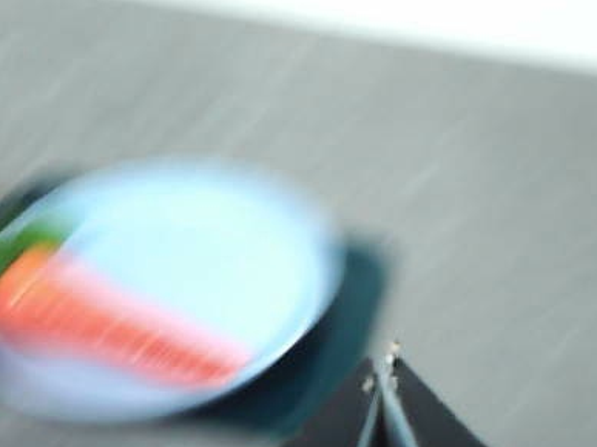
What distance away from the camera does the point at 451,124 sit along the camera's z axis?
24.57 inches

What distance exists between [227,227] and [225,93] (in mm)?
217

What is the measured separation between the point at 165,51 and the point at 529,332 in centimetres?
45.8

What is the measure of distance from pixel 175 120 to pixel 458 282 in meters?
0.29

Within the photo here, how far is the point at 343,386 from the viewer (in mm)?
115

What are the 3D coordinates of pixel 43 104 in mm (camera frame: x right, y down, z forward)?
(-212, -100, 621)

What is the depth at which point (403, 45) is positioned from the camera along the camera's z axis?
0.75m

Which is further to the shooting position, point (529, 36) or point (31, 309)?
point (529, 36)

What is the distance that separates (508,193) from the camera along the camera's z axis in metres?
0.54

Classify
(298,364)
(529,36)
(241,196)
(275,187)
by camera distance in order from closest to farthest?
1. (298,364)
2. (241,196)
3. (275,187)
4. (529,36)

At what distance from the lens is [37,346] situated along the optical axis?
0.38 meters

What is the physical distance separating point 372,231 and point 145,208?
0.16 meters

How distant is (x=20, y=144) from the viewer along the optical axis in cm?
57.2

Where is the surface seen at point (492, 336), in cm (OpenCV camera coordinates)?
(12.0, 7.0, 41.9)

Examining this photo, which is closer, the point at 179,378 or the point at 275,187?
the point at 179,378

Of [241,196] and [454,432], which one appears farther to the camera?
[241,196]

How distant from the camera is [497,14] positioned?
724 mm

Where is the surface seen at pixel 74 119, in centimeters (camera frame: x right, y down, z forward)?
(-18.2, -8.5, 60.3)

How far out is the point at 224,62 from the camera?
69.4 centimetres

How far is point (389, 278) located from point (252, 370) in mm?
131

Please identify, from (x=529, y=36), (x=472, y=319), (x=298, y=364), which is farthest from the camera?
(x=529, y=36)

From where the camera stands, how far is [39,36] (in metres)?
0.72
